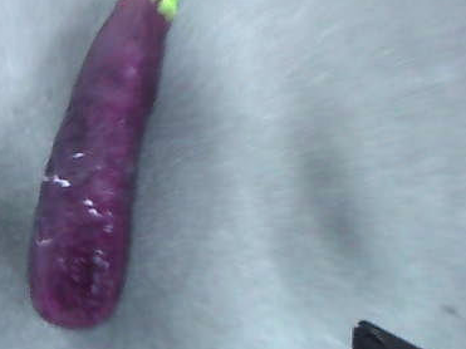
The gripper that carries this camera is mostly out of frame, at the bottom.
[INFO] jaw tip to the eggplant at (97, 171) distance: 103 mm
